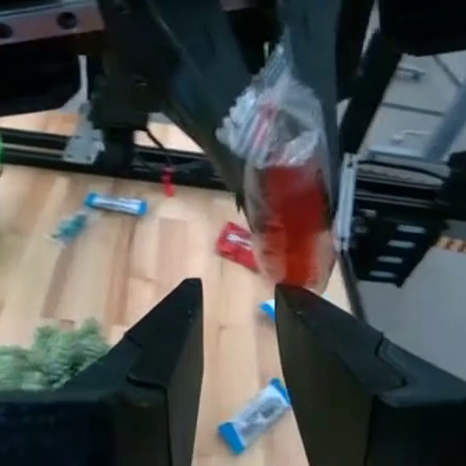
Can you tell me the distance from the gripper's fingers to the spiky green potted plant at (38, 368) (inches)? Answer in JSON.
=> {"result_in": 12.1}
